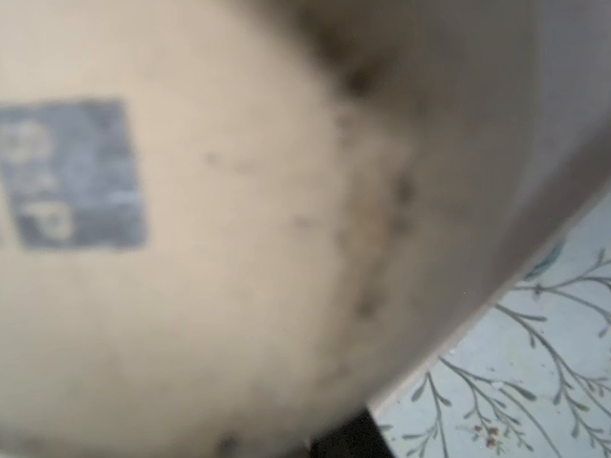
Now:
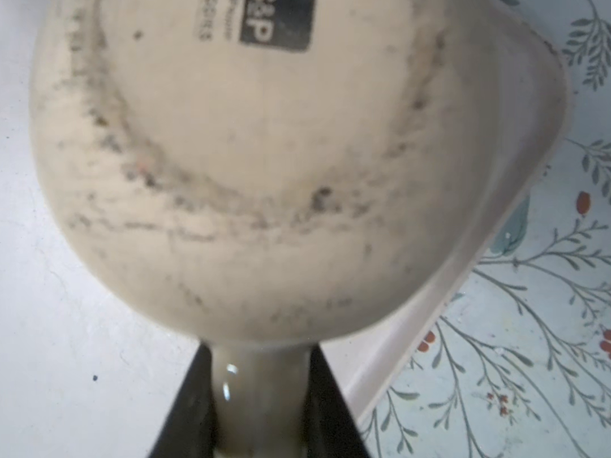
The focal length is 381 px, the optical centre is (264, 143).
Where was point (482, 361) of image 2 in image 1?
[474, 395]
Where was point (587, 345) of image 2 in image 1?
[609, 380]
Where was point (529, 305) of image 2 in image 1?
[546, 338]
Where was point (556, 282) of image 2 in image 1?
[588, 312]
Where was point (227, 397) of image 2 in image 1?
moved
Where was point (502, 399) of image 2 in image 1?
[492, 431]
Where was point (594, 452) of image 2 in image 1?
out of view
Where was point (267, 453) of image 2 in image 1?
moved
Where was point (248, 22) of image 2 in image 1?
moved
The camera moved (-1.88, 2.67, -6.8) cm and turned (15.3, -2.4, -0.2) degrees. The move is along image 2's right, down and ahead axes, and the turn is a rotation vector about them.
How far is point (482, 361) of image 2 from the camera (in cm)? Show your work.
In image 1: (474, 395)
Lens distortion: small, but non-square pixels can throw off triangulation
Depth by eye ≈ 17.9 cm
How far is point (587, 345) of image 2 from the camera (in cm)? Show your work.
In image 1: (609, 380)
Lens distortion: small, but non-square pixels can throw off triangulation
Depth by eye ≈ 17.4 cm
